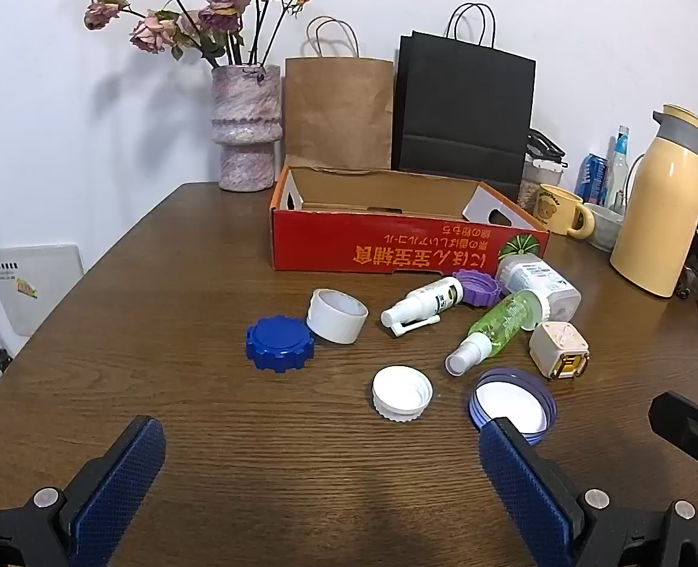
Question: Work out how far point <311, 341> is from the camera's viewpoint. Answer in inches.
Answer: The depth is 10.9 inches.

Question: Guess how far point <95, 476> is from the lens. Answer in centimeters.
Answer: Maybe 6.2 centimeters.

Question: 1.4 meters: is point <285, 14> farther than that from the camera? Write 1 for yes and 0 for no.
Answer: 0

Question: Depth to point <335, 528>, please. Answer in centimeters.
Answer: 16.4 centimeters.

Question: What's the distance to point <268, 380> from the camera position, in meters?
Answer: About 0.257 meters from the camera.

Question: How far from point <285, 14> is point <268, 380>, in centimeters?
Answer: My estimate is 68.9 centimeters.

